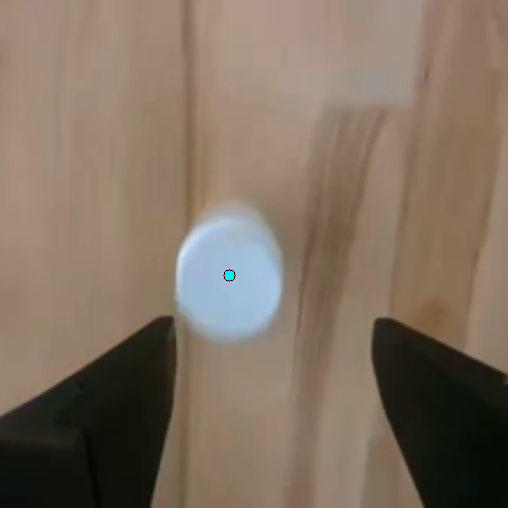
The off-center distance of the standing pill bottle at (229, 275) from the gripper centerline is 1.3 cm to the left.
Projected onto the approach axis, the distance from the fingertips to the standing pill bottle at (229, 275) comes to 9.5 cm.
